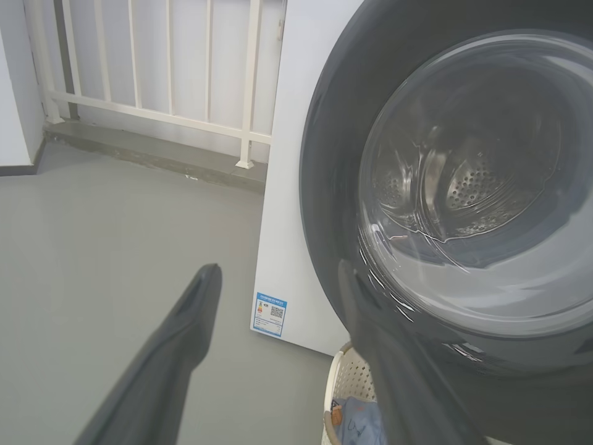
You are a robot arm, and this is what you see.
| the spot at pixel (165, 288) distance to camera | 30 inches |
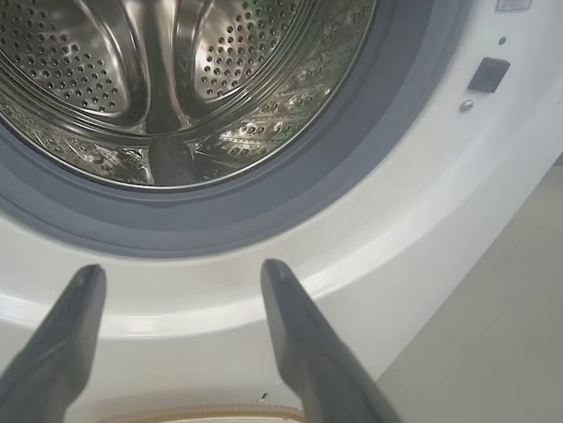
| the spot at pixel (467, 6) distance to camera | 10 inches |
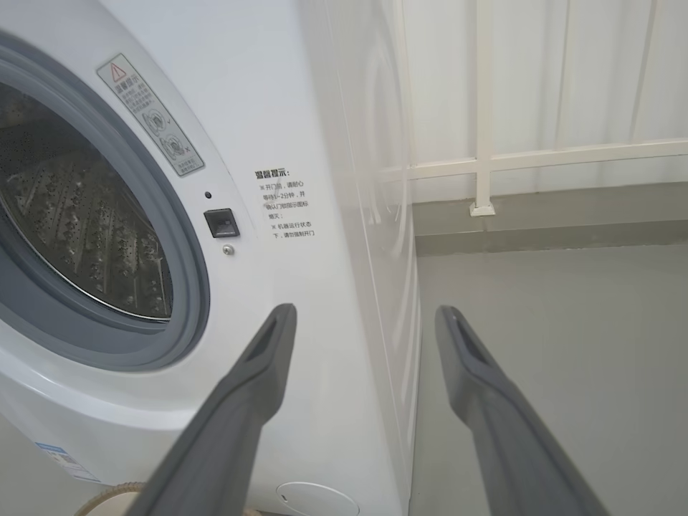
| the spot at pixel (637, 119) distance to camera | 33 inches |
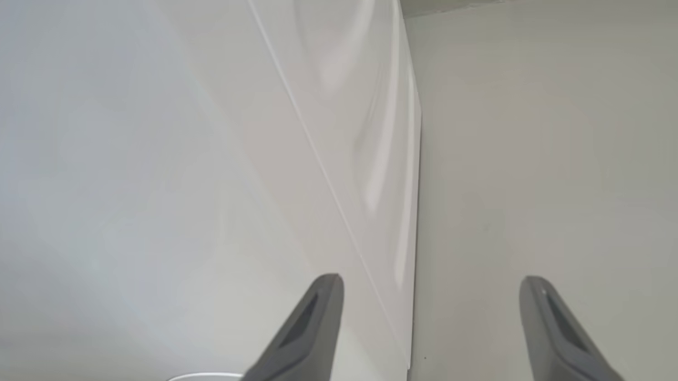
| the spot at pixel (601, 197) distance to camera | 17 inches |
